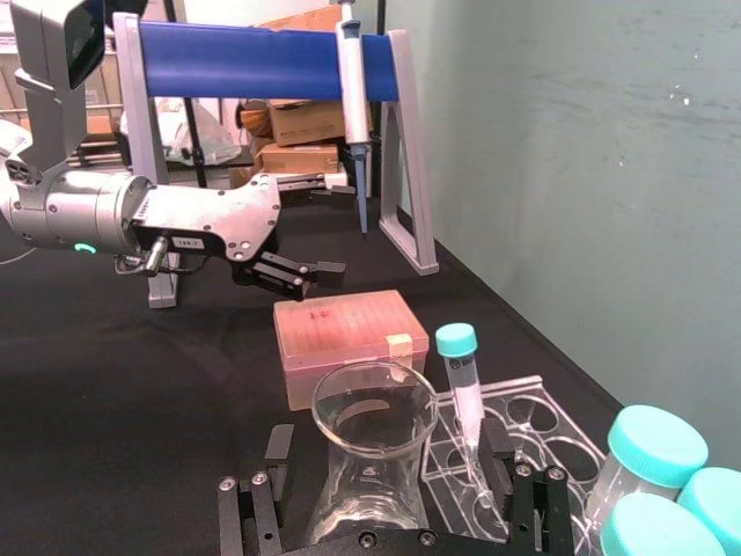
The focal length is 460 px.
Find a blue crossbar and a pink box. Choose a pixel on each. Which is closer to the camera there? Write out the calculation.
Blue crossbar: pixel (191, 60), depth ≈ 44.0 cm
Pink box: pixel (325, 335), depth ≈ 36.4 cm
Depths: 36.4 < 44.0
Closer to the camera: pink box
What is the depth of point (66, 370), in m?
0.39
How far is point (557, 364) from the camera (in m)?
0.42
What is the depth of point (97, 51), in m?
0.25
